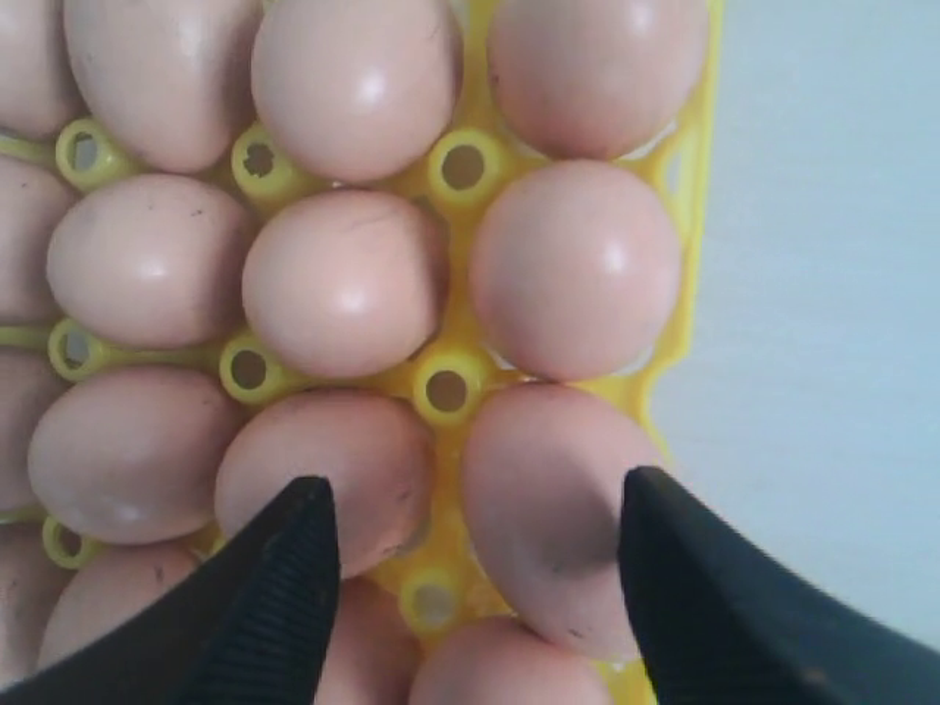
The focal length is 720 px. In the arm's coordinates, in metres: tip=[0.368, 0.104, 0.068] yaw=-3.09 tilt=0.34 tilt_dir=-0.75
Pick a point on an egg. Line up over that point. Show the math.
Egg: at (576, 257)
Going straight down, the gripper lands at: (498, 491)
Gap right in the picture ≈ 0.013 m
Gap up in the picture ≈ 0.045 m
Picture right, in the arm's axes = (cos(yaw), sin(yaw)) = (cos(-3.09), sin(-3.09)) = (-0.999, -0.052)
Picture up, in the arm's axes = (-sin(yaw), cos(yaw)) = (0.052, -0.999)
Move = gap right * picture right + gap up * picture up = 0.013 * (-0.999, -0.052) + 0.045 * (0.052, -0.999) = (-0.011, -0.046) m
Goal = tip + move = (0.368, 0.104) + (-0.011, -0.046) = (0.357, 0.058) m
Distance to move = sqrt((-0.011)^2 + (-0.046)^2) = 0.047 m
Lined up before the move (within 0.02 m)? 0.047 >= 0.02, so no
